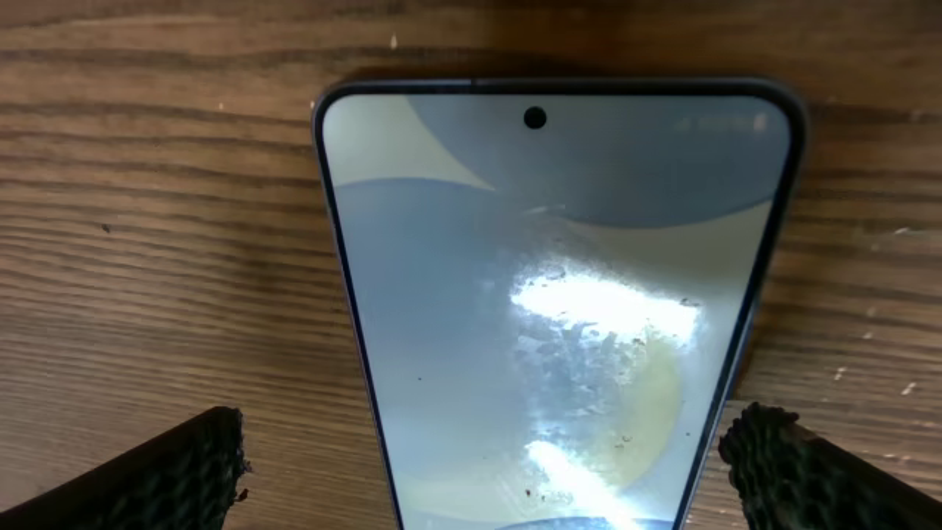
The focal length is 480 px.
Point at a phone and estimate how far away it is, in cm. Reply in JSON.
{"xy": [557, 208], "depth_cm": 8.1}
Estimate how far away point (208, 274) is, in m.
0.114
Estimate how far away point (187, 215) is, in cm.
10.6
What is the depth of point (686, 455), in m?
0.106
